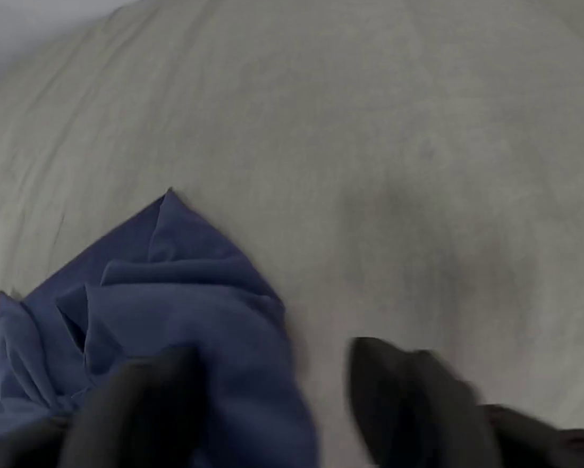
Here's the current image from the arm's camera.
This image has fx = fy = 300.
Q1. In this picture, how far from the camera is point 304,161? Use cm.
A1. 18.6 centimeters

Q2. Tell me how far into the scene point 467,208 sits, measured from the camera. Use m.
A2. 0.150 meters

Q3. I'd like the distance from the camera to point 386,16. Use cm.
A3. 24.8 centimeters

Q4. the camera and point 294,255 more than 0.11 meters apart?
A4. Yes

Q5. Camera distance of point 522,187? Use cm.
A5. 14.7 centimeters

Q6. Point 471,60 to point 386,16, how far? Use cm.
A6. 10.9 centimeters

